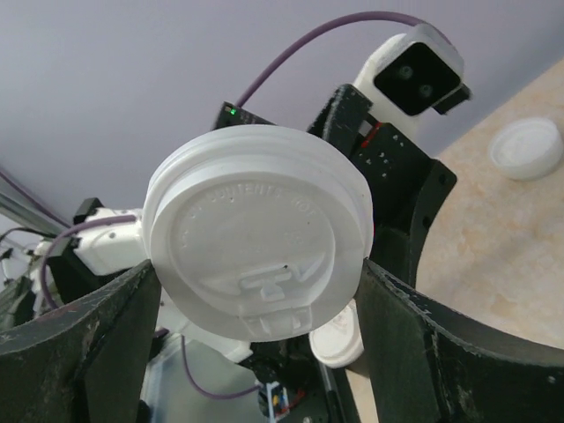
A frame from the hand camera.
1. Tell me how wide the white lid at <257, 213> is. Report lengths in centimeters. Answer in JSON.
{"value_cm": 8.1}
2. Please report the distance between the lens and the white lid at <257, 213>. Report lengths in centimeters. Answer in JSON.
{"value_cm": 12.6}
